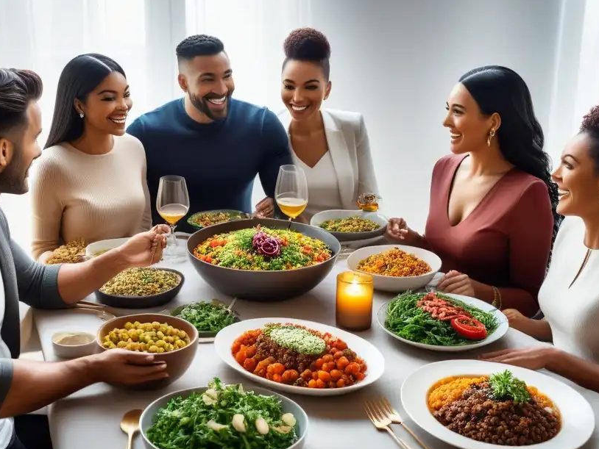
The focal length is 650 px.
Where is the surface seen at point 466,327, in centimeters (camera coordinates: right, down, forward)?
(44, 27, 172)

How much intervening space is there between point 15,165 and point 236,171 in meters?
1.69

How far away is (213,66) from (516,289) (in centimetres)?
166

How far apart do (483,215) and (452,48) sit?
2520mm

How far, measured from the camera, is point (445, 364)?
1.55 m

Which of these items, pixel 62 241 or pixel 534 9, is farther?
pixel 534 9

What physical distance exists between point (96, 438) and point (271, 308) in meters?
0.79

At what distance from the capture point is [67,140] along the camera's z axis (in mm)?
2679

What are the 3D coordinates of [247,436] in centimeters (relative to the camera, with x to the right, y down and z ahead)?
(-10, 39, 118)

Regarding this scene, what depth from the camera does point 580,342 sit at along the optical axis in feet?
6.16

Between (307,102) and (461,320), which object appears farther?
(307,102)

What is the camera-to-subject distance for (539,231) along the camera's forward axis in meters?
2.44

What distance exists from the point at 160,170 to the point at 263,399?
6.42ft

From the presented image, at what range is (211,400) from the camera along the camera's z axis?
49.0 inches

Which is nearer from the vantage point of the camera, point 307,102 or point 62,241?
point 62,241

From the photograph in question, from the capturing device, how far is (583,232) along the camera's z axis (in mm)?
2027

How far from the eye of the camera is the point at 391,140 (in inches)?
185

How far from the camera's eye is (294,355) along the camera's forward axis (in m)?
1.52

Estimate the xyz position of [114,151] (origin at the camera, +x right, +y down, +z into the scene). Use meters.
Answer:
(-0.79, -0.31, 2.77)

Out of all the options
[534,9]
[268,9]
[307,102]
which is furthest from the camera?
[534,9]

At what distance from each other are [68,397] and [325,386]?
1.90 ft

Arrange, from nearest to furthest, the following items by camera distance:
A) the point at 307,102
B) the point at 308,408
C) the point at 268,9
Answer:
the point at 308,408 < the point at 307,102 < the point at 268,9

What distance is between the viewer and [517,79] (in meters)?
2.56
